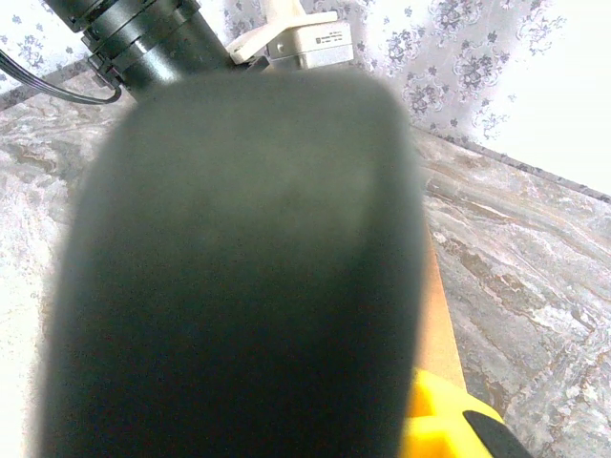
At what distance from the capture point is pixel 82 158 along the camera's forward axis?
480mm

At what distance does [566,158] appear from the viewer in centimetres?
52.5

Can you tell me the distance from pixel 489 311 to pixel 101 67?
0.39 metres

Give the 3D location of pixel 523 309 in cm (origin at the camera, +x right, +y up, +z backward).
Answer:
(22.8, -8.4, -38.9)

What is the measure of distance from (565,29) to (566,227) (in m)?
0.24

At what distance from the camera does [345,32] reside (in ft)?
0.74

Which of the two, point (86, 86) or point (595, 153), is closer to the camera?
point (595, 153)

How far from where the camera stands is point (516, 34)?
46.2 centimetres

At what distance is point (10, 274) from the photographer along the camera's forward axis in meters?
0.37

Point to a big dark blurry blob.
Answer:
(240,266)

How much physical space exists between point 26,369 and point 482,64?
618mm

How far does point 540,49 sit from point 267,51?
0.41 metres

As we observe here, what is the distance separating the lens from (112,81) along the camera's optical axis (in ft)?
0.61

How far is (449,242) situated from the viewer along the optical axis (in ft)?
1.44

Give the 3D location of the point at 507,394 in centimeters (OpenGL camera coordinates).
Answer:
(18.1, -14.9, -33.2)

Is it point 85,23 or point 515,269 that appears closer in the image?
point 85,23

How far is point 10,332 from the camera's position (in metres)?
0.33

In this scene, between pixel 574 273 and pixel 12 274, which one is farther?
pixel 574 273
